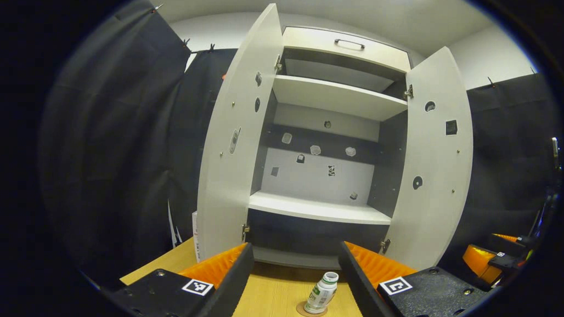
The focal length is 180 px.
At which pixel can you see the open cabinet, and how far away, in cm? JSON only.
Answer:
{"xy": [325, 211], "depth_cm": 52.0}

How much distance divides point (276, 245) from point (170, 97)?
1.081m

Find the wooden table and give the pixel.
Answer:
(276, 312)

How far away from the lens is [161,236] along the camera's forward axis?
32.55 inches

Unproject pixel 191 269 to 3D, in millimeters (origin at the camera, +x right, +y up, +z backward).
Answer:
(-65, -84, -85)

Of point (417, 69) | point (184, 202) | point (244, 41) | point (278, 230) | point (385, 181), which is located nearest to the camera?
point (244, 41)

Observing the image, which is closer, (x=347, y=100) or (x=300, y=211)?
(x=300, y=211)

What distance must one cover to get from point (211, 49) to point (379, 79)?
3.948 ft

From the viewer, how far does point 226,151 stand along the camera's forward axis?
30.7 centimetres

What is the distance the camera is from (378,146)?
2.354ft

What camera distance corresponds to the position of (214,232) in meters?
0.287

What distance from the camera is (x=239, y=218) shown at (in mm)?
419

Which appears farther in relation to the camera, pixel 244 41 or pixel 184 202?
pixel 184 202

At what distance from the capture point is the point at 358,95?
20.55 inches

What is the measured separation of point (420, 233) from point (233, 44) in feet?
5.173

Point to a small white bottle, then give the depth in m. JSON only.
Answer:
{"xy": [322, 293], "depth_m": 0.278}

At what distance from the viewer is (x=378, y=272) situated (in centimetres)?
7.7

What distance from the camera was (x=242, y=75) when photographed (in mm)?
291

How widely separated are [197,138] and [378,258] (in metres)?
1.104

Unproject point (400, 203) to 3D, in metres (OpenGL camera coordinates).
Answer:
(0.355, -0.155, -0.429)
